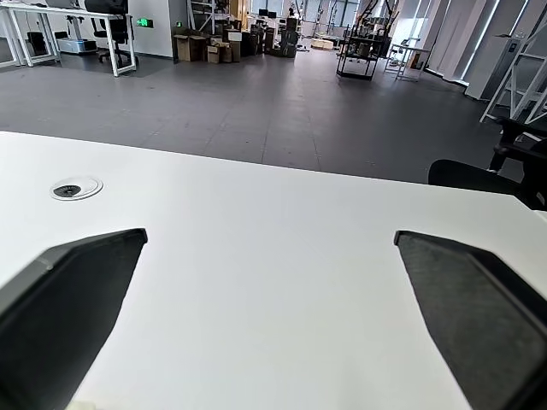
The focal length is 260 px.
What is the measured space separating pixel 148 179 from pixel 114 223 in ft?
0.33

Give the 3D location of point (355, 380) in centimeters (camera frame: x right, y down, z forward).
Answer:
(6.3, 12.3, 19.7)

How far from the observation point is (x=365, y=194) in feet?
1.40

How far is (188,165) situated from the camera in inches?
16.88

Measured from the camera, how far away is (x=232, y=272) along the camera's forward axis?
266 millimetres

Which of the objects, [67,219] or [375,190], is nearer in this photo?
[67,219]

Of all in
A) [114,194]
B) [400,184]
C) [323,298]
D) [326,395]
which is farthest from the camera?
[400,184]

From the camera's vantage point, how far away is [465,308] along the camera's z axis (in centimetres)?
6.5

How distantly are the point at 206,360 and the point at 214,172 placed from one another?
0.967 ft

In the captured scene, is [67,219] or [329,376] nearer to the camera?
[329,376]

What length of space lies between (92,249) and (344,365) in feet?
0.66

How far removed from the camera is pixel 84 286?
0.07 meters

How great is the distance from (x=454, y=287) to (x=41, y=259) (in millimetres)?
103

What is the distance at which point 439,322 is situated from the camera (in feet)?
0.25

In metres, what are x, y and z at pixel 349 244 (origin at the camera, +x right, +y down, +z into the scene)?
(0.095, 0.032, 0.323)

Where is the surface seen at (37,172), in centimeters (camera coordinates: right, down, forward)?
(-33.6, -6.7, 36.8)

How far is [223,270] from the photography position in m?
0.27

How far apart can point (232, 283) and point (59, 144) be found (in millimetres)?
401

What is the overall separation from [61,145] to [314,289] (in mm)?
463

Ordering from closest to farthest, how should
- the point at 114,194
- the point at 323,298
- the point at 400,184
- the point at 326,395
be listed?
the point at 326,395 < the point at 323,298 < the point at 114,194 < the point at 400,184

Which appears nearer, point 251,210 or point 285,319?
point 285,319

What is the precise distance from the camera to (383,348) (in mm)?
219

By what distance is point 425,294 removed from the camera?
83mm
